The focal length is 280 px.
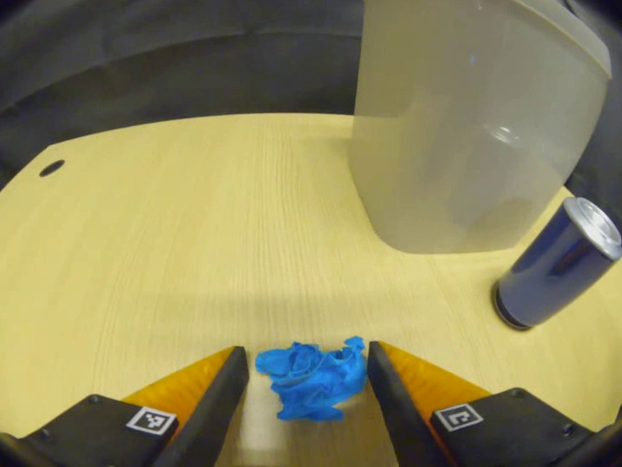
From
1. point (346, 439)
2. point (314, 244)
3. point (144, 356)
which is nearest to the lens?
point (346, 439)

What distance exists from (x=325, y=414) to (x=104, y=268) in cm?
20.4

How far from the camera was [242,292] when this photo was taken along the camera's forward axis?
17.7cm

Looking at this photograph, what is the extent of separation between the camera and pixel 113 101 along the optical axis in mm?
411

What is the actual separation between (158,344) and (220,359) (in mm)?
55

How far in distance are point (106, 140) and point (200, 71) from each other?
0.24m

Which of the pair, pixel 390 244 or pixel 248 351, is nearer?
pixel 248 351

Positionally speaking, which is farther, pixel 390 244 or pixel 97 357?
pixel 390 244

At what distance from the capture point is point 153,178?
0.27m

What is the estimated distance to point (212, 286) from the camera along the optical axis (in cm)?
17.7

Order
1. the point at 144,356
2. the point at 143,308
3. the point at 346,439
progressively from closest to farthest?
the point at 346,439, the point at 144,356, the point at 143,308

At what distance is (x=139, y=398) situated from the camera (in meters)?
0.07

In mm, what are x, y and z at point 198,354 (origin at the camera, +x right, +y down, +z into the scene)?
(-69, 84, 140)

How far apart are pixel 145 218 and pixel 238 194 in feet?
0.32

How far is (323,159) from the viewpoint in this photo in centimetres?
32.4

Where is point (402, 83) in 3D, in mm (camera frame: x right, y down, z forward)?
(58, -107, 139)

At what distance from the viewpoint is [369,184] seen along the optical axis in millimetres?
232

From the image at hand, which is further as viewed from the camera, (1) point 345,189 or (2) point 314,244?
(1) point 345,189

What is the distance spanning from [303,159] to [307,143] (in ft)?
0.18

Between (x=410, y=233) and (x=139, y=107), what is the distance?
60.0 centimetres

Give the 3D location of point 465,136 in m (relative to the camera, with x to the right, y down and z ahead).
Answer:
(0.089, -0.063, 0.128)

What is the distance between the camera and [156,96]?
1.435 feet

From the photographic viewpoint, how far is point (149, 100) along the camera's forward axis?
0.44m
